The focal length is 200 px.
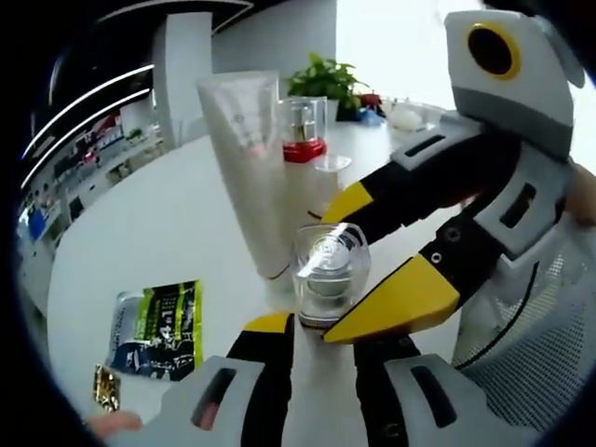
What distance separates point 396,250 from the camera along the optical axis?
230 mm

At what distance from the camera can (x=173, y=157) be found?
2.076 feet

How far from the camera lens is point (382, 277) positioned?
0.201 metres

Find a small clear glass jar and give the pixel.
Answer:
(329, 271)

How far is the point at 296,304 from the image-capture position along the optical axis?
0.180 metres

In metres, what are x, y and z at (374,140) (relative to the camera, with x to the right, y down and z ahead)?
(0.206, -0.316, 0.636)

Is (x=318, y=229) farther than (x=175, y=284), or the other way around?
(x=175, y=284)

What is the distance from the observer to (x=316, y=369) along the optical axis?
131mm

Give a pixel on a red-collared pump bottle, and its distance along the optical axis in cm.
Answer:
[303,140], 13.7 cm

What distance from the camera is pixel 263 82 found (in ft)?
0.302

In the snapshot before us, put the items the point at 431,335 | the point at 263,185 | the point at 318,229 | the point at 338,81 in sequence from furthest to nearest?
the point at 338,81 > the point at 431,335 > the point at 263,185 > the point at 318,229

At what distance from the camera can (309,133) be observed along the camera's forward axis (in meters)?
0.138

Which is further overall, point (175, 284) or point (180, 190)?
point (180, 190)

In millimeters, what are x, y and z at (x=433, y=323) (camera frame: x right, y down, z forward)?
(38, 31, 51)

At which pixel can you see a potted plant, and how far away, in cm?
(327, 80), 72.4 cm

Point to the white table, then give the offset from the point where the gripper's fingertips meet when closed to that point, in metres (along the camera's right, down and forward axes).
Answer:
(168, 214), offset (-0.289, -0.078, 0.179)

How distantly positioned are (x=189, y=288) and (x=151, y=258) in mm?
111

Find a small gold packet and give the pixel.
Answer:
[104, 386]

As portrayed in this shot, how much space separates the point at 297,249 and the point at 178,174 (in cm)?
58.0

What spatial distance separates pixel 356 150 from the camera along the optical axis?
530 millimetres

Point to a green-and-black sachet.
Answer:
(158, 326)

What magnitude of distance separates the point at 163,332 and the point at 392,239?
0.297 meters

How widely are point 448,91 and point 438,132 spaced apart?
92.41 inches
